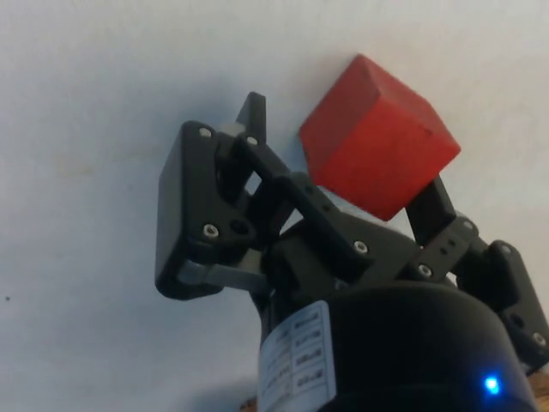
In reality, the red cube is 3 inches wide.
